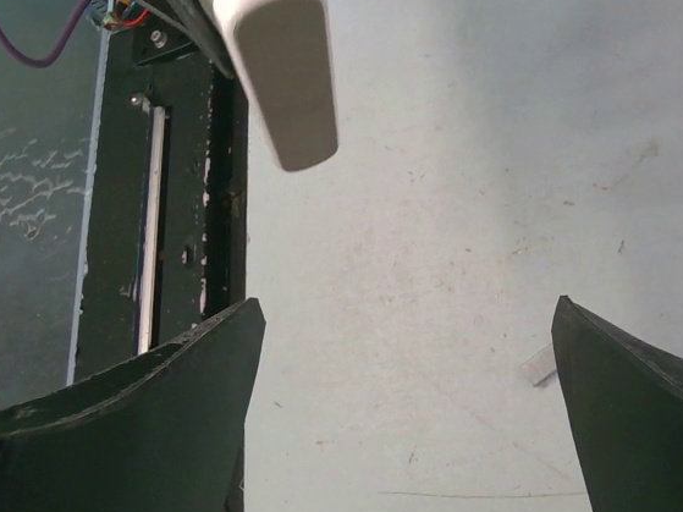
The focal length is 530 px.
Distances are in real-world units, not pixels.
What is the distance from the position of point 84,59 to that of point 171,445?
20.28 inches

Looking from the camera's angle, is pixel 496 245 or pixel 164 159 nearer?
pixel 496 245

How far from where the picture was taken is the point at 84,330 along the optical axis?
1.416 feet

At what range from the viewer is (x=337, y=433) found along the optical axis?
0.319 metres

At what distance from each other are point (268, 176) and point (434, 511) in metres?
0.246

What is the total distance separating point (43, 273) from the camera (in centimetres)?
47.2

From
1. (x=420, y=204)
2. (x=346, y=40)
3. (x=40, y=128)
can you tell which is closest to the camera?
(x=420, y=204)

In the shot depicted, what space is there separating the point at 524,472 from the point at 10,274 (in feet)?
1.484

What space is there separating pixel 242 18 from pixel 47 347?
39.4 centimetres

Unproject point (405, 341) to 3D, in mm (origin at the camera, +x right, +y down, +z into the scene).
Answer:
(38, 51, 311)

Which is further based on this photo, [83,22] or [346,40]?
[83,22]

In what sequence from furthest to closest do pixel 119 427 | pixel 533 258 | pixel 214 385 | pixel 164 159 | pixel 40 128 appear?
pixel 40 128
pixel 164 159
pixel 533 258
pixel 214 385
pixel 119 427

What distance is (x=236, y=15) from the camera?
0.141 meters

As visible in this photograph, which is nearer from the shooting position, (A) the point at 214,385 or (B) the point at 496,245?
(A) the point at 214,385

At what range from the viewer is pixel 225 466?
124mm

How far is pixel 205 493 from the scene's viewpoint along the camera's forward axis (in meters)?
0.113

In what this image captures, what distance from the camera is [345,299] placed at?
1.105ft

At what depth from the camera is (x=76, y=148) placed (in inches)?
19.34

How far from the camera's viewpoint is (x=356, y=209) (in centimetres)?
34.8

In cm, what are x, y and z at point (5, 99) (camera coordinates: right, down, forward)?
(-32.8, -15.4, 56.3)

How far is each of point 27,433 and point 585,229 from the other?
27.1 cm

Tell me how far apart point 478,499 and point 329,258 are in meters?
0.169

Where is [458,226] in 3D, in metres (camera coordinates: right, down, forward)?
(0.071, -0.018, 0.311)
